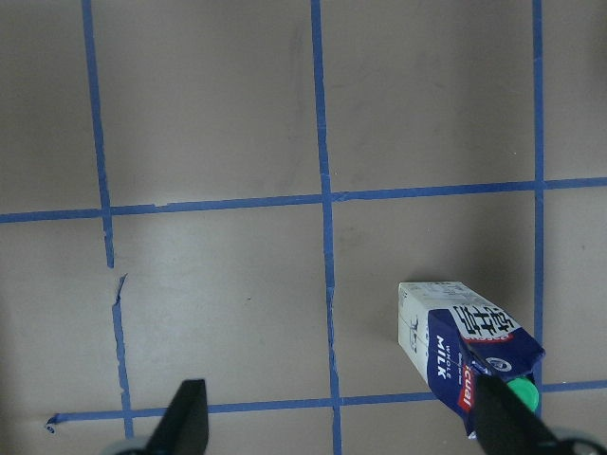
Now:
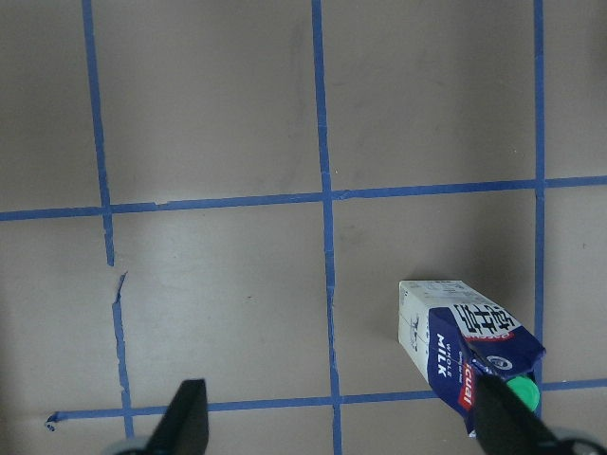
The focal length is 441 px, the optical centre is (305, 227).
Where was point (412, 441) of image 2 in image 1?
[411, 442]
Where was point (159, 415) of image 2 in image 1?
[159, 417]
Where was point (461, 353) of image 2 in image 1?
[460, 354]
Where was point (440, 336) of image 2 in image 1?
[440, 338]
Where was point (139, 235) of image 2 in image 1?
[139, 237]
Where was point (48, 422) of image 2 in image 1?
[48, 424]
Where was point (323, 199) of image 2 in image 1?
[323, 201]
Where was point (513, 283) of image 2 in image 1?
[513, 285]
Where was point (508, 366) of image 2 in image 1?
[508, 367]
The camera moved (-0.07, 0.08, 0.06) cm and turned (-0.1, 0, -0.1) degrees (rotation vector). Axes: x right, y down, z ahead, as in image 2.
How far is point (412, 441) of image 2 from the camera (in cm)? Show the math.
Match in image 1: (411, 442)
Lens distortion: small
With the camera's turn undone = (411, 442) rotated by (0.1, 0, 0.1) degrees = (411, 441)
Shift in x = 411 − 412 = -1 px, too small to triangulate
Depth by eye ≈ 52.3 cm
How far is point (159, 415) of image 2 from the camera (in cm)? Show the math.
Match in image 1: (159, 417)
Lens distortion: small
With the camera's turn undone = (159, 417) rotated by (0.1, 0, 0.1) degrees = (159, 416)
Shift in y = 416 − 415 = 1 px, too small to triangulate
Depth by eye ≈ 51.6 cm
